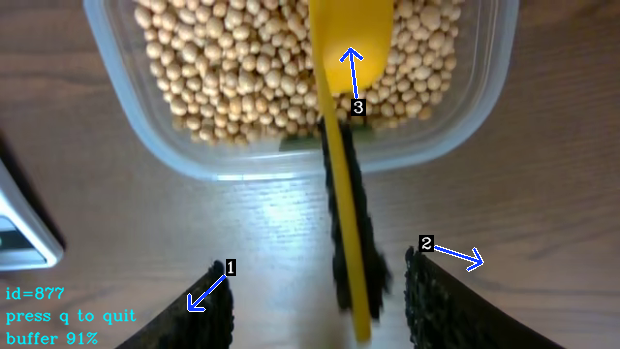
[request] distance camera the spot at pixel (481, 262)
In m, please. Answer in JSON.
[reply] {"result_m": 0.259}
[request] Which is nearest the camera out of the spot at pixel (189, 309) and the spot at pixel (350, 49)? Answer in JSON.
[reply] {"result": "spot at pixel (189, 309)"}
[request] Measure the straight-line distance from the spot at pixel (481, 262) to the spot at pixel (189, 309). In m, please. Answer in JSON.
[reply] {"result_m": 0.261}
